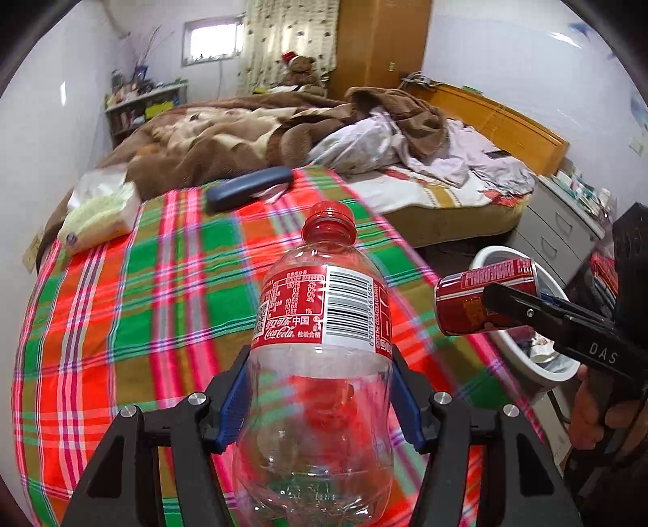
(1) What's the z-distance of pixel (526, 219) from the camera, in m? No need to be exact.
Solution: 0.80 meters
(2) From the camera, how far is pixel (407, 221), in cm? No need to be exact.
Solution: 66 centimeters
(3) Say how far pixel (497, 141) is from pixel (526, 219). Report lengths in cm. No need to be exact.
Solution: 64 centimeters
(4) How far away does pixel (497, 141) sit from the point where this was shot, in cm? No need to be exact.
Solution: 104 centimeters
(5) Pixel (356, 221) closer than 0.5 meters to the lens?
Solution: yes
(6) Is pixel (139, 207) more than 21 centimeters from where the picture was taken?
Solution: yes
